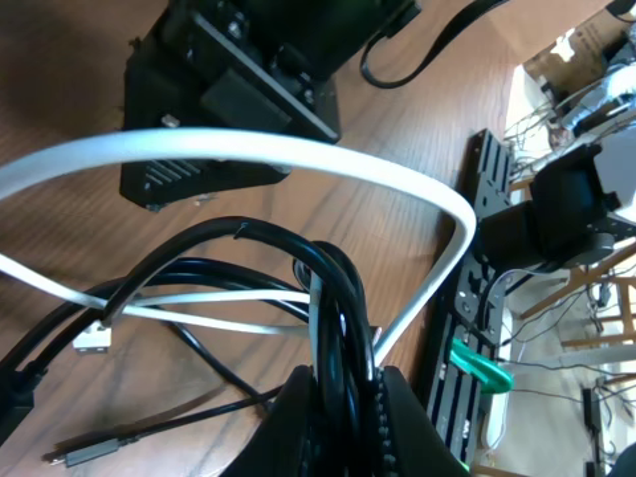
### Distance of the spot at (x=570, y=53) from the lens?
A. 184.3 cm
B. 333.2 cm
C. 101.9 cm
B.

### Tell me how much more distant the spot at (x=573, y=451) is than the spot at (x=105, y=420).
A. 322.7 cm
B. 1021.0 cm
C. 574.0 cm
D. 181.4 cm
D.

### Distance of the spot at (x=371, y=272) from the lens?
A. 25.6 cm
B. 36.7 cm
B.

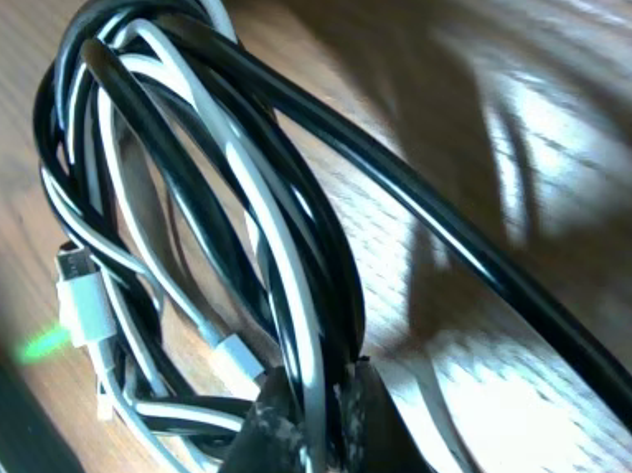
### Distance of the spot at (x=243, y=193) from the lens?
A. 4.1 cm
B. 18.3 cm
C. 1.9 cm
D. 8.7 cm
D.

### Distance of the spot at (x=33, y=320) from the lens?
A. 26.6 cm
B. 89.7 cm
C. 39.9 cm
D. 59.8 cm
A.

